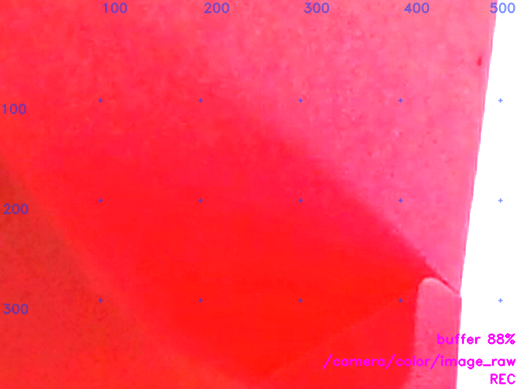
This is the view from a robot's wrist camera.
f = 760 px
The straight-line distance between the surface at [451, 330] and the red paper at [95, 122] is 0.061 m.
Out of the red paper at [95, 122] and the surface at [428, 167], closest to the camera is the red paper at [95, 122].
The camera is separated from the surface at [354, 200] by 0.076 m.
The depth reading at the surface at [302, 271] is 0.075 m.
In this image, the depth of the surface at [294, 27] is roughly 0.065 m.
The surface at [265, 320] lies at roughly 0.074 m from the camera.
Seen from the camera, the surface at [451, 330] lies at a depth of 0.098 m.
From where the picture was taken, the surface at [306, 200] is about 0.072 m away.
